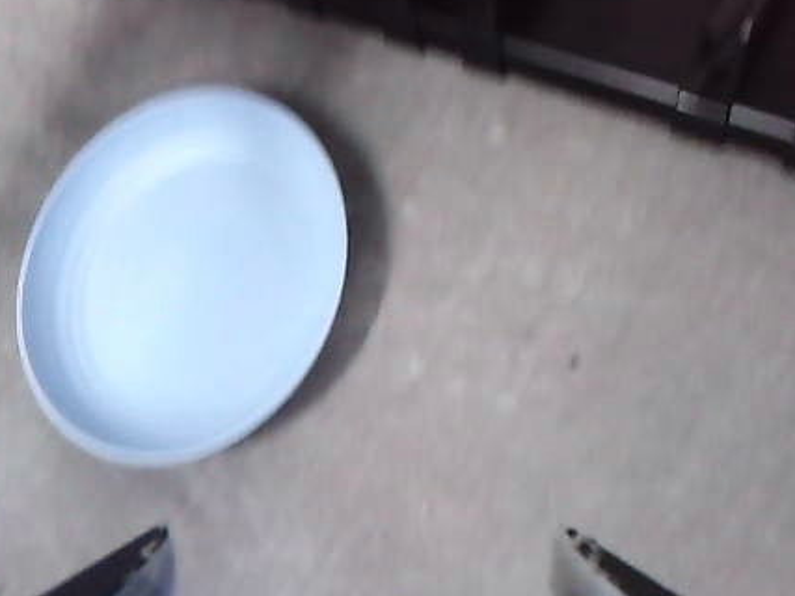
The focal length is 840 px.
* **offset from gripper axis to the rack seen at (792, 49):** 182 mm right, 76 mm up
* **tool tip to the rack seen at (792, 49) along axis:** 282 mm
